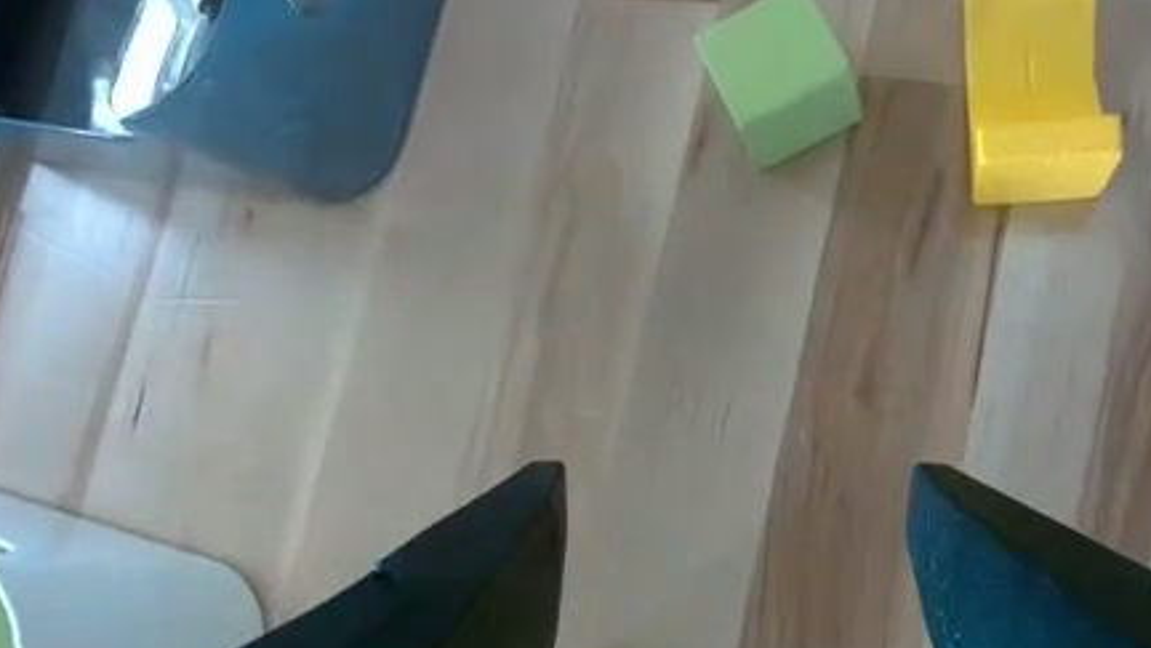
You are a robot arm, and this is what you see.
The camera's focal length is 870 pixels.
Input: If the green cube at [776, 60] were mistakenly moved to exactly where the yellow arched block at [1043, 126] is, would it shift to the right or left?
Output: right
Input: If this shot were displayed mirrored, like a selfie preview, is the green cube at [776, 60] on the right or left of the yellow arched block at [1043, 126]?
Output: right
